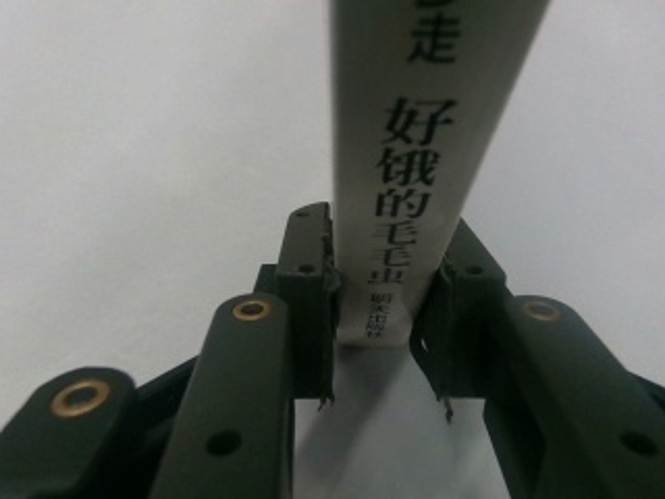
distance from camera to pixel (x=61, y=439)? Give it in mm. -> 48 mm.
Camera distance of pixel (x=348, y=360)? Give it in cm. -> 10.2 cm.
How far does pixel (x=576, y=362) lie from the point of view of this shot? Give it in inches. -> 2.2 in.
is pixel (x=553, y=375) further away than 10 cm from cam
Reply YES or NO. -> NO.
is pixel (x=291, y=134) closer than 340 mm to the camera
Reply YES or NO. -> YES.
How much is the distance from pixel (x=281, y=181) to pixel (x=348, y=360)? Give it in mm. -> 54 mm.
